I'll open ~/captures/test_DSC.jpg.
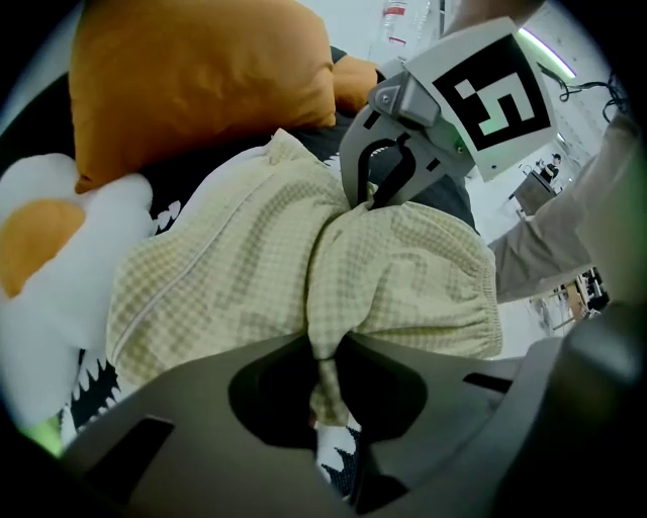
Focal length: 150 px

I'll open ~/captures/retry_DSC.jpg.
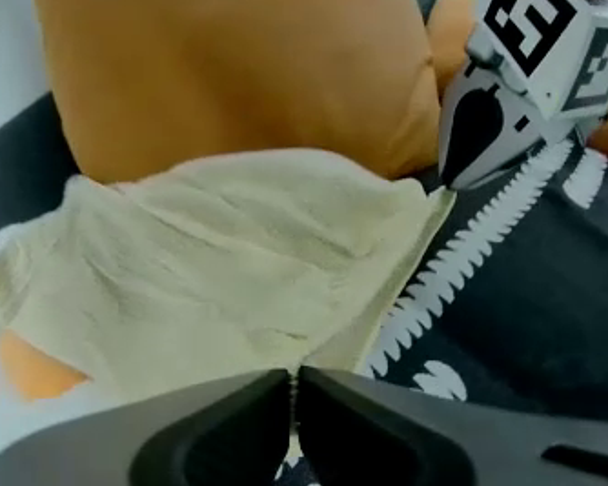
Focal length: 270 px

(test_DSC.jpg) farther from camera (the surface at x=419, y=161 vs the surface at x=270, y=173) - The surface at x=270, y=173.
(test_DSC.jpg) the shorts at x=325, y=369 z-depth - 9.4 centimeters.
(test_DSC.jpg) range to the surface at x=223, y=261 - 11.8 centimeters.
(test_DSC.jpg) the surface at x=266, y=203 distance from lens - 14.1 centimeters.
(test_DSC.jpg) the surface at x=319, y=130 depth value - 28.9 centimeters.
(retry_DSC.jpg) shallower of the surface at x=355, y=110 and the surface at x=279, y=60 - The surface at x=279, y=60.
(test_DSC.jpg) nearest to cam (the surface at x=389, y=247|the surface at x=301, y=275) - The surface at x=301, y=275.
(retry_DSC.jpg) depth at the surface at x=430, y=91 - 35.5 centimeters.
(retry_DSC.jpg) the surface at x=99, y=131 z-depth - 21.9 centimeters.
